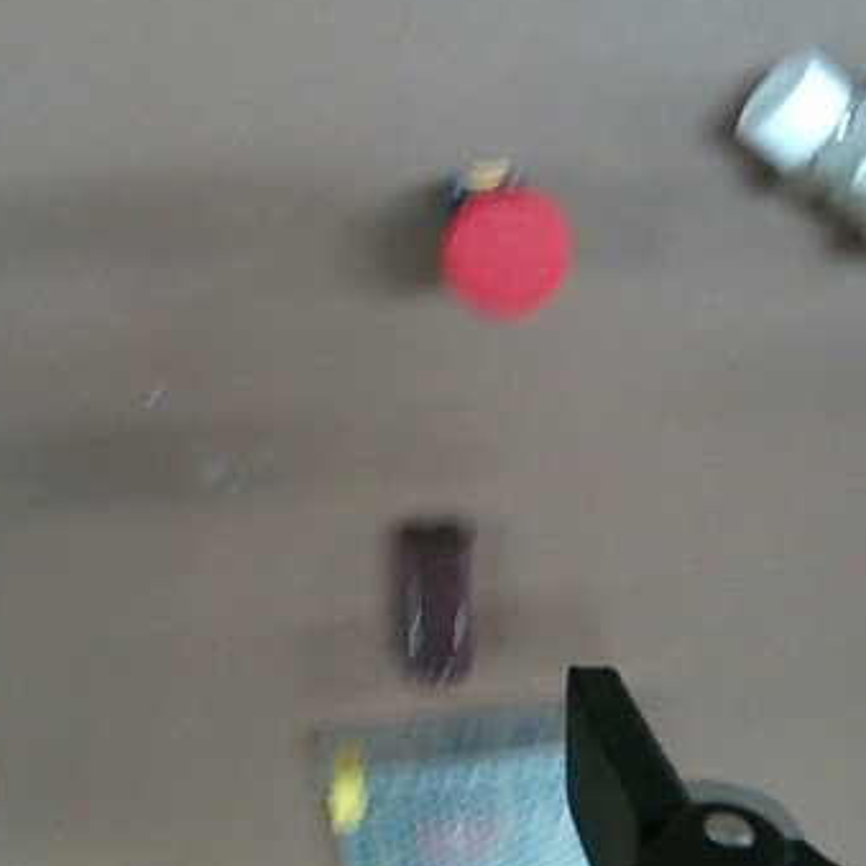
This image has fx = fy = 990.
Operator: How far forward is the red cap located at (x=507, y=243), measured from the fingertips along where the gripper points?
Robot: 15.0 cm
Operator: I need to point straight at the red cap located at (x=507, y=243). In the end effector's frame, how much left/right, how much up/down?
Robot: Right 6.1 cm, up 7.3 cm
